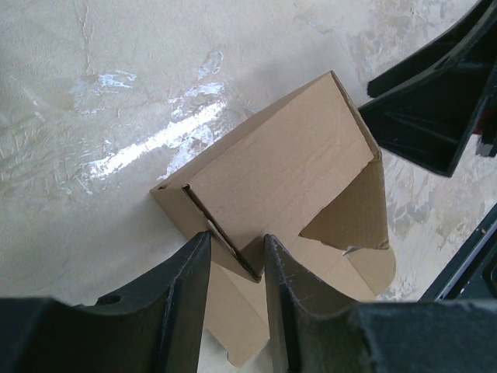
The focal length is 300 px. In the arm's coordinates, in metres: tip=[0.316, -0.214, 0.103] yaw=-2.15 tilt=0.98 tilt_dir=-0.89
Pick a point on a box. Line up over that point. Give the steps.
Box: pixel (296, 174)
Going straight down, the gripper lands at: (236, 239)
Error right in the picture ≈ 0.031 m
Error up in the picture ≈ 0.032 m
Picture right, in the arm's axes = (cos(yaw), sin(yaw)) = (cos(-2.15), sin(-2.15)) = (-0.547, -0.837)
Picture up, in the arm's axes = (-sin(yaw), cos(yaw)) = (0.837, -0.547)
Move = error right × picture right + error up × picture up = 0.031 × (-0.547, -0.837) + 0.032 × (0.837, -0.547) = (0.010, -0.043) m
Target = tip + move = (0.316, -0.214) + (0.010, -0.043) = (0.326, -0.257) m
Length of the move = √(0.010² + (-0.043)²) = 0.044 m
Lined up before the move (within 0.02 m)? 0.044 ≥ 0.02, so no
